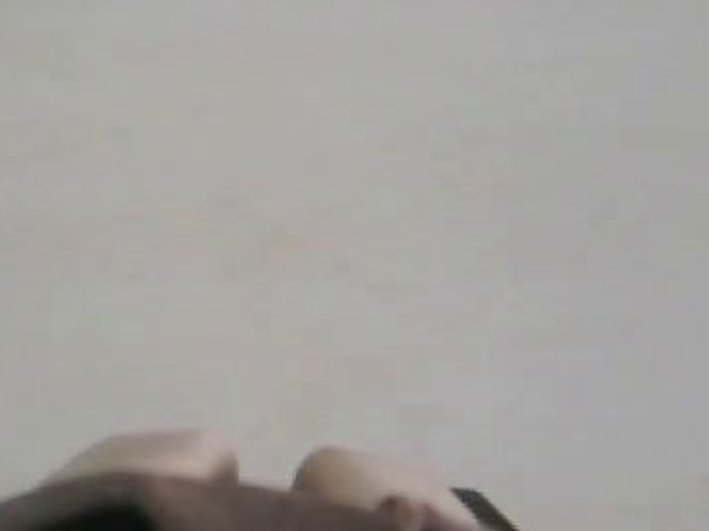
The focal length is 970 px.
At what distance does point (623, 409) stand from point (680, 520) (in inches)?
1.75

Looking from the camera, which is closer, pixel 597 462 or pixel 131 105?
pixel 131 105

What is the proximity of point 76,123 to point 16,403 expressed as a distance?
0.091m

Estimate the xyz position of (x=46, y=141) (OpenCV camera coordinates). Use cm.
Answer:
(-9.8, -4.0, 30.4)

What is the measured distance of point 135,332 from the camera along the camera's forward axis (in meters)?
0.309

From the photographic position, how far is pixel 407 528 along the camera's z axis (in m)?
0.077

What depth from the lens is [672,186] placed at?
35.1cm

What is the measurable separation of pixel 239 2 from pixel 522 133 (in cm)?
10.4

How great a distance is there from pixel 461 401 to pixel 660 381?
0.236 feet

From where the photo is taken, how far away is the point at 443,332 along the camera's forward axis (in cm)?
33.3

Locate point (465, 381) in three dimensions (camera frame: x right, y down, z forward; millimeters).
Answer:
(37, 40, 334)

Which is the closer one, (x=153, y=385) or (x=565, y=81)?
(x=153, y=385)

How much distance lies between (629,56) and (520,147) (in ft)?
0.162

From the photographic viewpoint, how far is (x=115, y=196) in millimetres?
308

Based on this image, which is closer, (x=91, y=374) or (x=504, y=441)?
(x=91, y=374)

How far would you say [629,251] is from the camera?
0.348 metres

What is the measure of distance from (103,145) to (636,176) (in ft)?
0.595

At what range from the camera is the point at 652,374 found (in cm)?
35.0

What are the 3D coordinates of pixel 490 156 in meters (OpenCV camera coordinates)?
(0.046, -0.037, 0.337)

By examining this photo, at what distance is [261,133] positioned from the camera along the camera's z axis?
12.57 inches

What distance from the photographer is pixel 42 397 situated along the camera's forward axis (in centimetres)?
30.2
